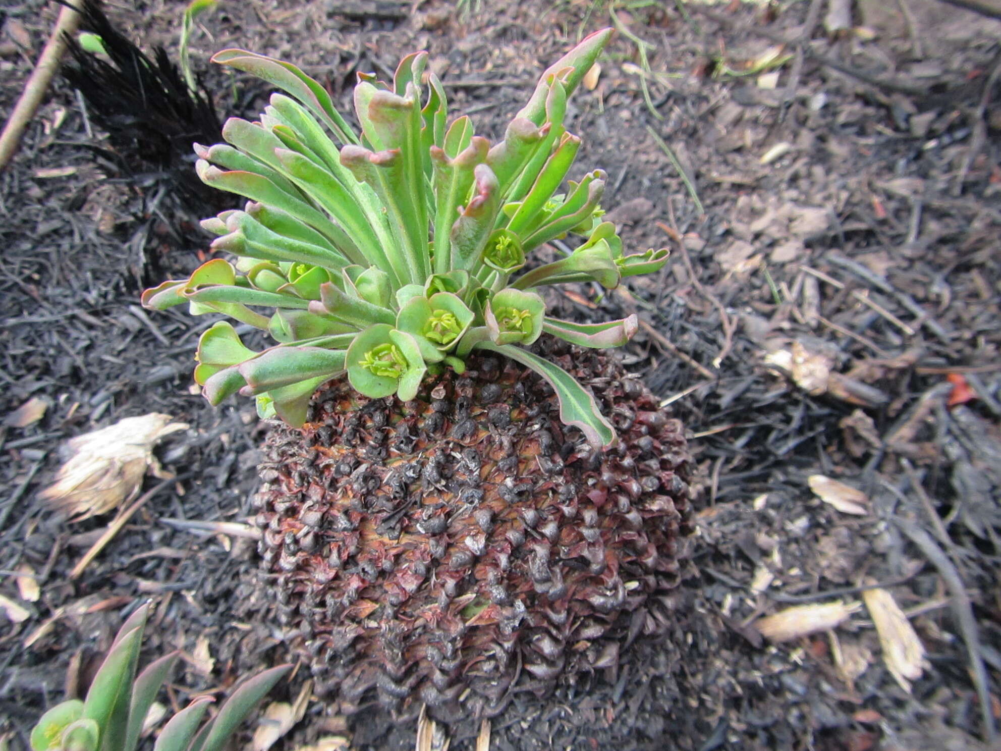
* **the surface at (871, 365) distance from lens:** 243mm
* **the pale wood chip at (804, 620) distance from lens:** 204mm
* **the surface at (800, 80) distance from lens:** 312mm
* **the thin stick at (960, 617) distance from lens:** 199mm
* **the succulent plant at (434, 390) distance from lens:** 148mm
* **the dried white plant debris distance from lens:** 222mm
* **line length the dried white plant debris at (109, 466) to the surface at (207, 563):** 44mm
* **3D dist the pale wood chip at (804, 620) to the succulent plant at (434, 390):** 132mm
